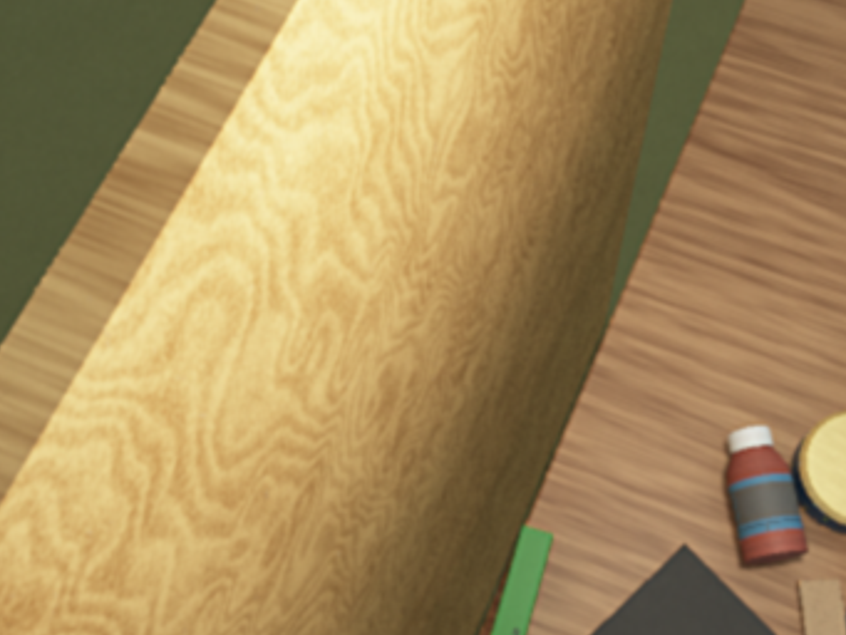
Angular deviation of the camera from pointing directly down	24°
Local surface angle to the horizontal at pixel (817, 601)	1°
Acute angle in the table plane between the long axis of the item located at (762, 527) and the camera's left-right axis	84°
